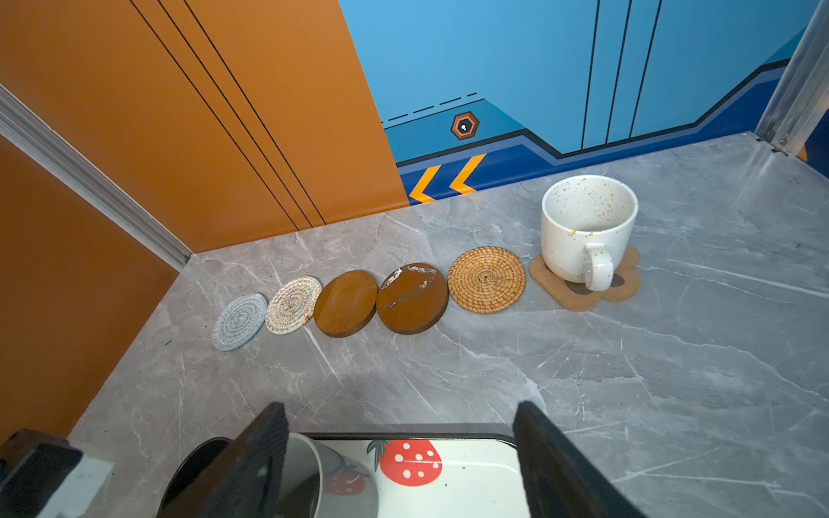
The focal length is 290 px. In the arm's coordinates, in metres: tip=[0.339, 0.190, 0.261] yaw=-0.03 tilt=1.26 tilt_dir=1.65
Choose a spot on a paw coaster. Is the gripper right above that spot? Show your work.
Paw coaster: pixel (579, 296)
Spot straight below the gripper: (490, 503)
Offset right in the image ~ 0.144 m
Offset up in the image ~ 0.178 m
Image right, in the arm's axes = (cos(yaw), sin(yaw)) = (cos(-0.03), sin(-0.03)) = (1.000, -0.030)
Image up, in the arm's axes = (-sin(yaw), cos(yaw)) = (0.030, 1.000)
Move = offset right * image right + offset up * image up = 0.144 * (1.000, -0.030) + 0.178 * (0.030, 1.000) = (0.149, 0.174) m
New position = tip + move = (0.339, 0.190) + (0.149, 0.174) = (0.488, 0.364) m
Length of the move = sqrt(0.149**2 + 0.174**2) = 0.229 m
Lined up (within 0.02 m)? 0.229 >= 0.02, so no
